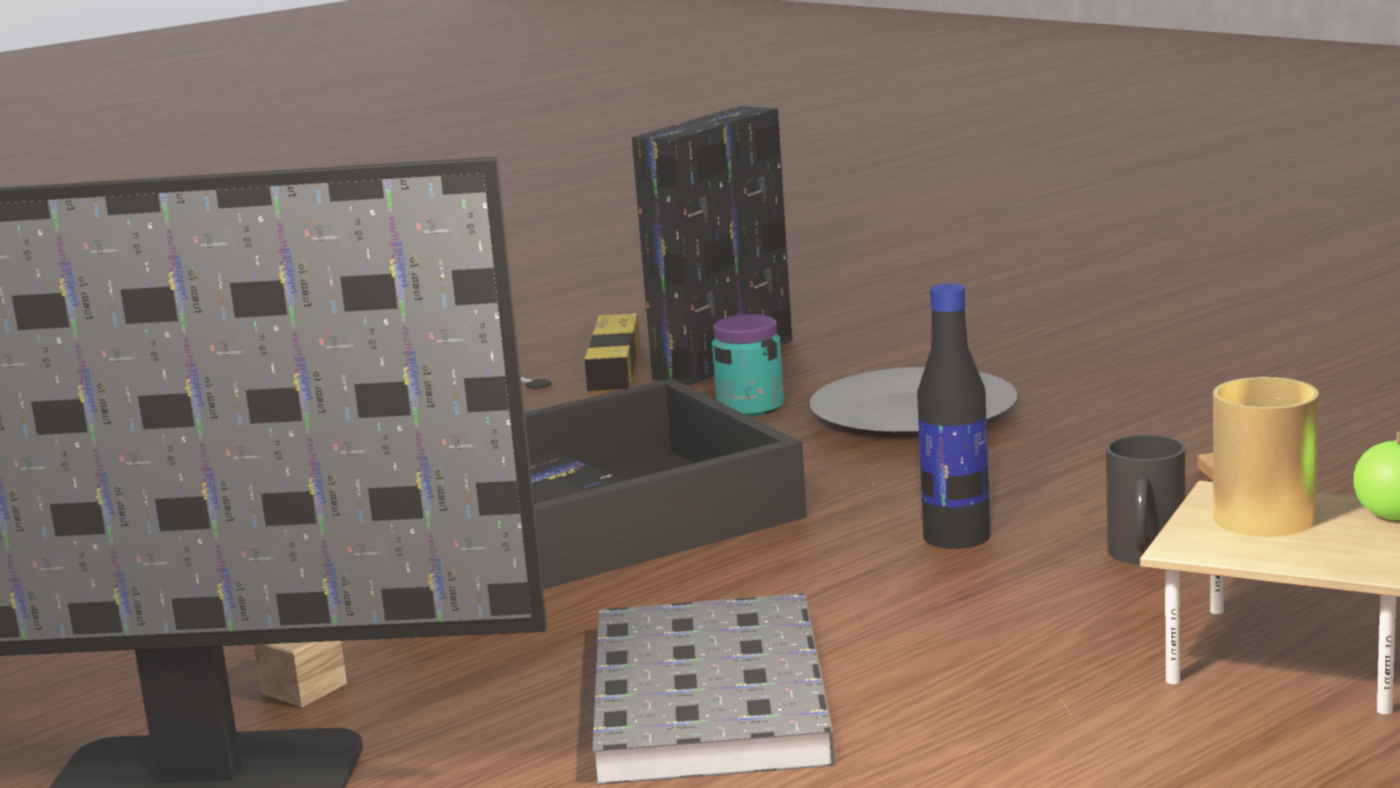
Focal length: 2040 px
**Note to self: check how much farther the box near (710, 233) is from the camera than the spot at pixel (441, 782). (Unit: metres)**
Approx. 0.85 m

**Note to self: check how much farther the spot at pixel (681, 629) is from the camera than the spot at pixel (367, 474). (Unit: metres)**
Approx. 0.24 m

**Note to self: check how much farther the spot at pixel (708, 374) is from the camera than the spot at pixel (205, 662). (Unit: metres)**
Approx. 0.91 m

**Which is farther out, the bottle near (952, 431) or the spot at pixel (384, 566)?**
The bottle near (952, 431)

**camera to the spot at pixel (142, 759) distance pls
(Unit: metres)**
Approx. 1.51 m

